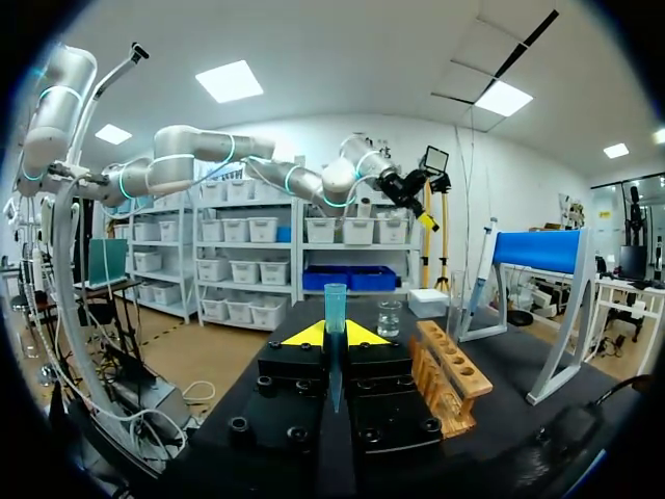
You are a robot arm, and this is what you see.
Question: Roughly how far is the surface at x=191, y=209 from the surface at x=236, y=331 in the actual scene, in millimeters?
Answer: approx 1532 mm

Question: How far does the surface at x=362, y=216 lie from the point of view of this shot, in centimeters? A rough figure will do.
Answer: It's roughly 188 cm from the lens.

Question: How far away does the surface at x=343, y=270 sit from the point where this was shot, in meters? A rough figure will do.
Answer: The depth is 2.37 m.

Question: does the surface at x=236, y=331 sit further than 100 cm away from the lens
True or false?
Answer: True

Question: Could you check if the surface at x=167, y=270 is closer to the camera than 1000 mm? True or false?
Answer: False

